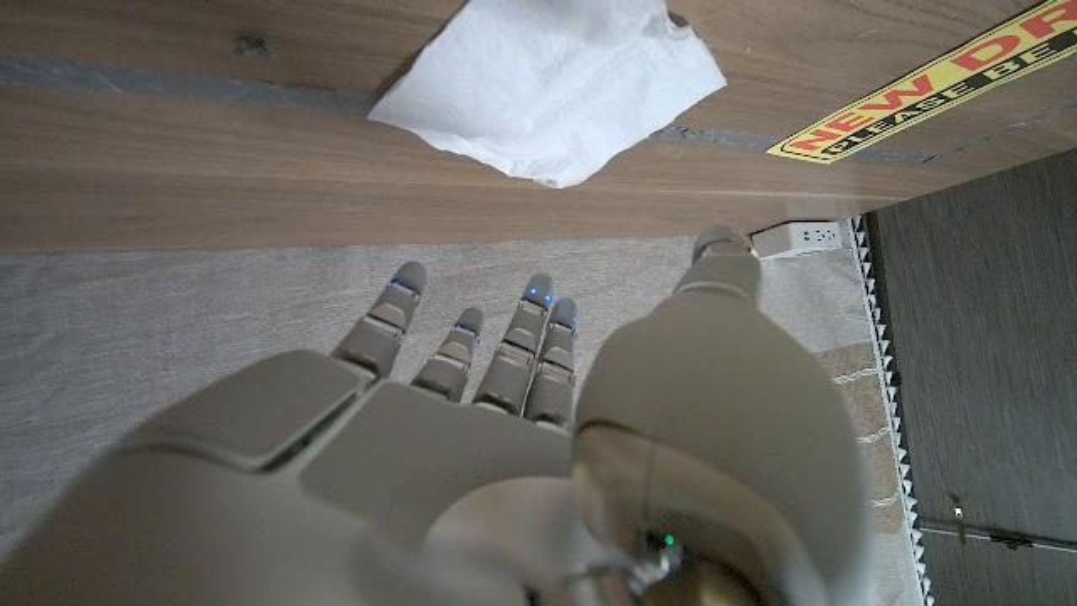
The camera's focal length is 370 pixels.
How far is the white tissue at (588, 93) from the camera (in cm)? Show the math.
True size ~ 18.4 cm
Opposite edges: (387, 93), (709, 93)
Apparent size = 709 - 387 = 322 px
Distance = focal length * true size / apparent size = 370 * 18.4 / 322 = 21.1 cm
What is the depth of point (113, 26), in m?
0.139
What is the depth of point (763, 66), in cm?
21.8
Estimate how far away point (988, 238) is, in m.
1.182
